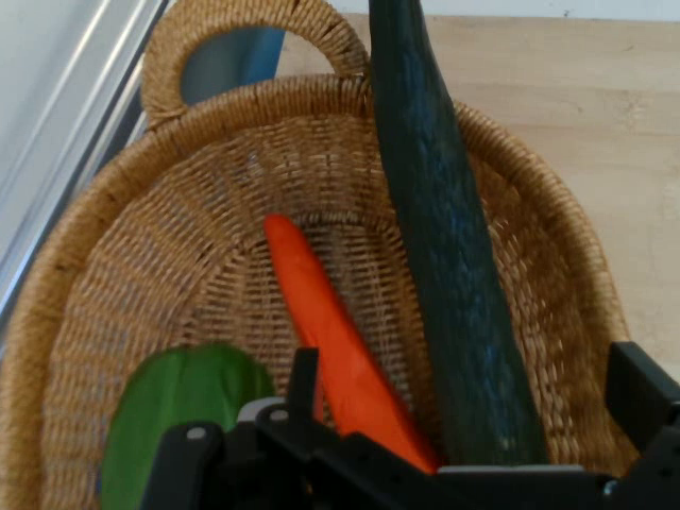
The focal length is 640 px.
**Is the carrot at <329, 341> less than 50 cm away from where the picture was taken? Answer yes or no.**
yes

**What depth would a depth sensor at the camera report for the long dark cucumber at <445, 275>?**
approximately 24.9 cm

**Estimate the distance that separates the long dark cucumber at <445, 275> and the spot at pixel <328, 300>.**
approximately 8.5 cm

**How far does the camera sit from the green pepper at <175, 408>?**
approximately 27.4 cm

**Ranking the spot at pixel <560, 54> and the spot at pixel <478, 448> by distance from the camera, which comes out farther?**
the spot at pixel <560, 54>

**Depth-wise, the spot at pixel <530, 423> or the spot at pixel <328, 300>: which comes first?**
the spot at pixel <530, 423>

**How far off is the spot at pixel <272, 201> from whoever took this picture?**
approximately 35.6 cm

